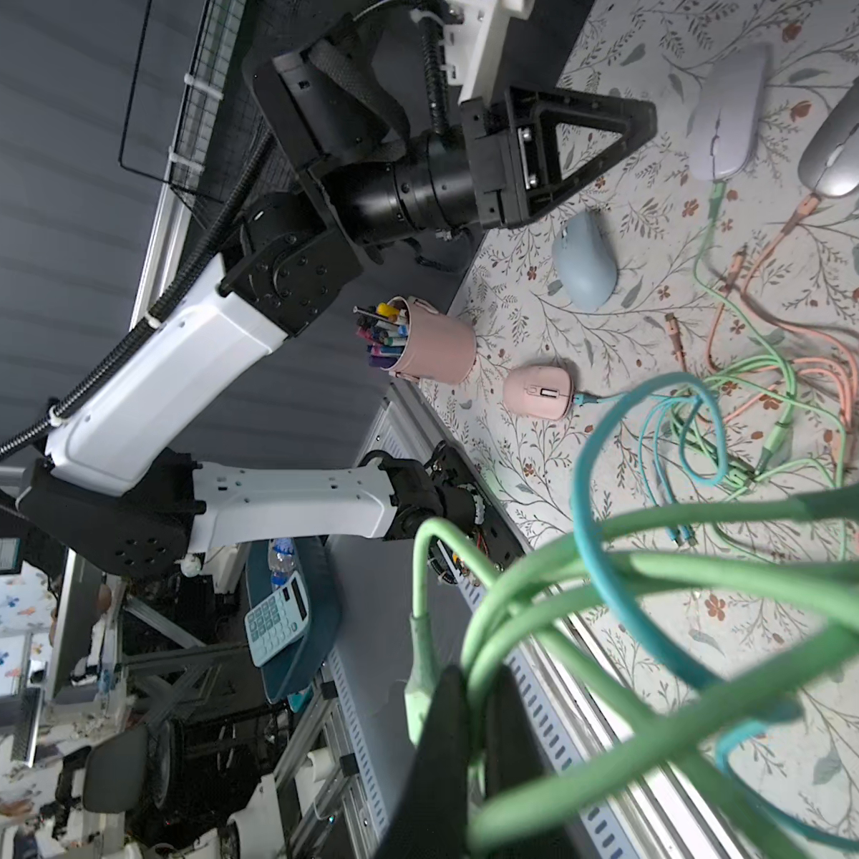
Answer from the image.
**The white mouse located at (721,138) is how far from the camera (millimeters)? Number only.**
439

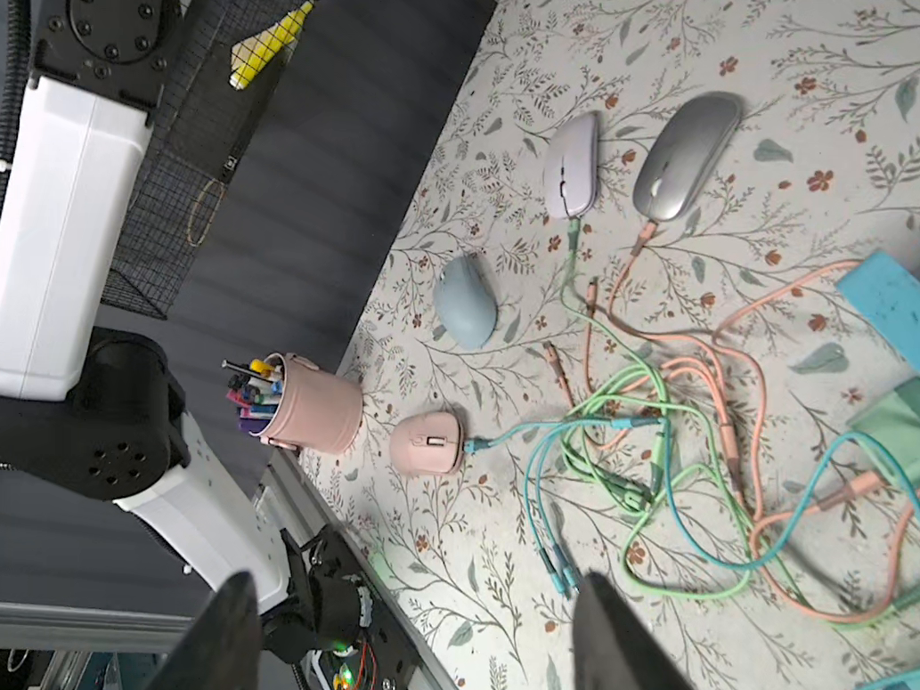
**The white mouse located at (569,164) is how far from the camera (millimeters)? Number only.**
608

